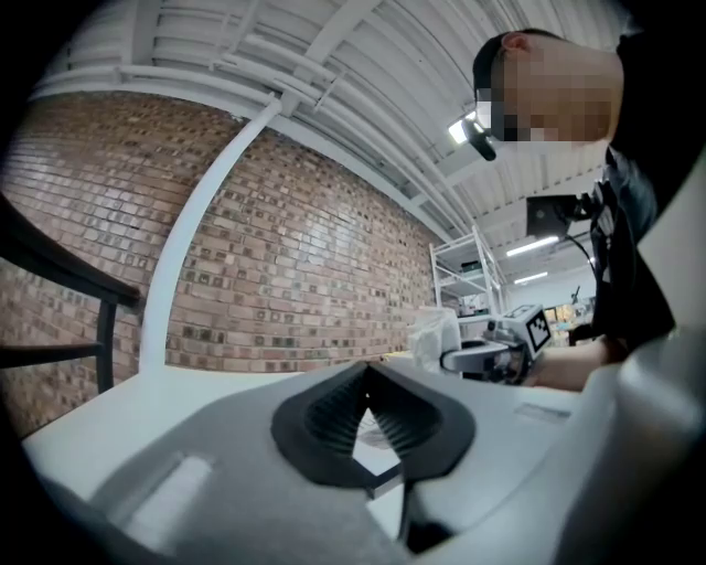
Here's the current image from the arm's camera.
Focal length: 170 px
The range from the camera to the point at (494, 370) is 6.4 in.
The Euclidean distance from the point at (346, 297) to the point at (494, 370) measures 35.9 in.
The point at (393, 208) has a depth from the camera of 65.6 in.
Taking depth into account, the point at (256, 183) and the point at (368, 184) are 42.2 in apart.
From the camera's viewpoint, the farther of the point at (224, 273) and the point at (368, 184) is the point at (368, 184).
